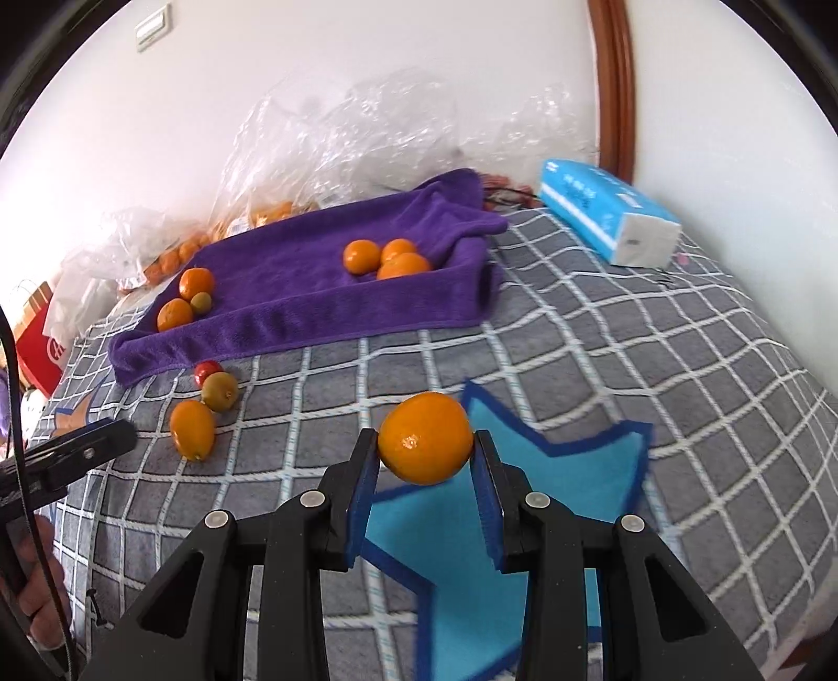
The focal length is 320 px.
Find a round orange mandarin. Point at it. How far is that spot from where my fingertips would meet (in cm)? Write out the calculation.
Where the fingertips would meet: at (427, 446), depth ≈ 12.9 cm
Round orange mandarin: at (426, 438), depth ≈ 10.2 cm
Forward = object depth - fingertip depth = 10.2 - 12.9 = -2.7 cm
Right of the fingertips ≈ -0.1 cm
Down from the fingertips ≈ -1.0 cm
Distance = √(forward² + right² + down²) = √((-2.7)² + (-0.1)² + (-1.0)²) = 2.9 cm
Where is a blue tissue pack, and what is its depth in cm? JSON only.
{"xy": [608, 218], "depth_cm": 23.0}
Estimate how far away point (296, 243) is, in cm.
35.5
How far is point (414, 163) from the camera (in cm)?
35.3
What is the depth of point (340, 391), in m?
0.19
